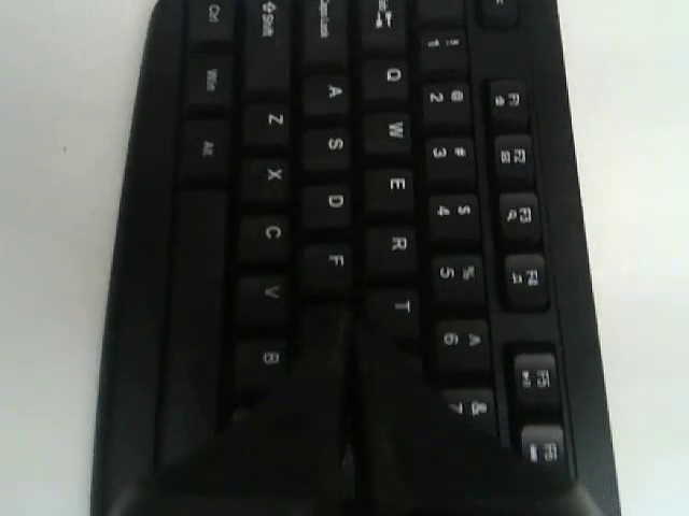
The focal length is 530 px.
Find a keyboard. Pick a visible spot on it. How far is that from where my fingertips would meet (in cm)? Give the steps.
Where the fingertips would meet: pixel (351, 384), depth ≈ 12.0 cm
Keyboard: pixel (364, 156), depth ≈ 16.1 cm
Ahead = object depth − fingertip depth = 16.1 − 12.0 = 4.1 cm
Right of the fingertips ≈ 0.5 cm
Down from the fingertips ≈ -5.8 cm
Straight-line distance = √(ahead² + right² + down²) = √(4.1² + 0.5² + (-5.8)²) = 7.1 cm
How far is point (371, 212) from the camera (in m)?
0.16
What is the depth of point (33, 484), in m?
0.16
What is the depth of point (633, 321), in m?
0.17
